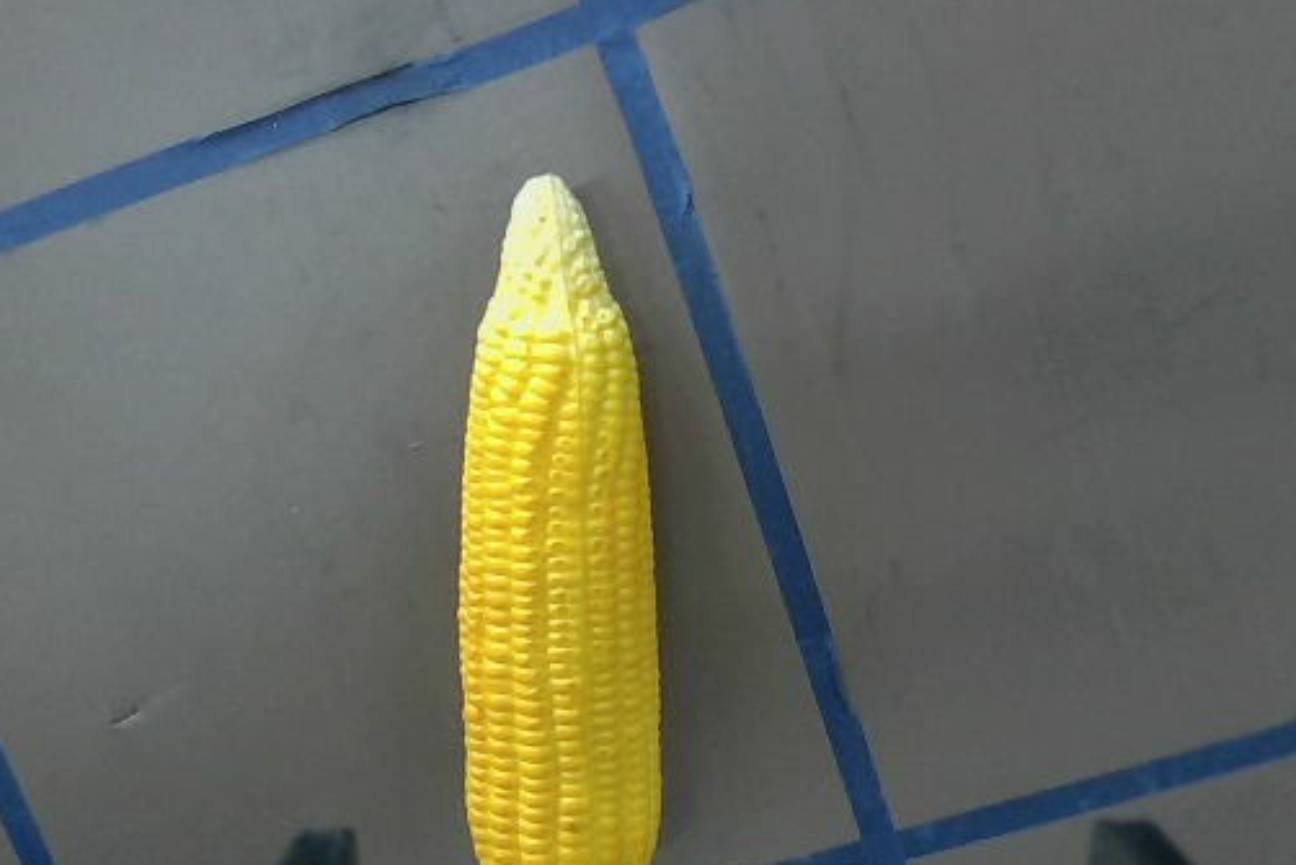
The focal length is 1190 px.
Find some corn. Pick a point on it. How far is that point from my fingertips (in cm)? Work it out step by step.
Where the fingertips would meet: at (713, 854), depth ~ 16.0 cm
Corn: at (558, 664), depth ~ 28.4 cm
Ahead = object depth - fingertip depth = 28.4 - 16.0 = 12.4 cm
Right of the fingertips ~ -2.8 cm
Down from the fingertips ~ 0.0 cm
Distance = sqrt(ahead**2 + right**2 + down**2) = sqrt(12.4**2 + (-2.8)**2 + 0.0**2) = 12.7 cm
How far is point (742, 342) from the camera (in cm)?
31.4
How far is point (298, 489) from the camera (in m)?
0.33
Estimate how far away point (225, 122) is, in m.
0.31
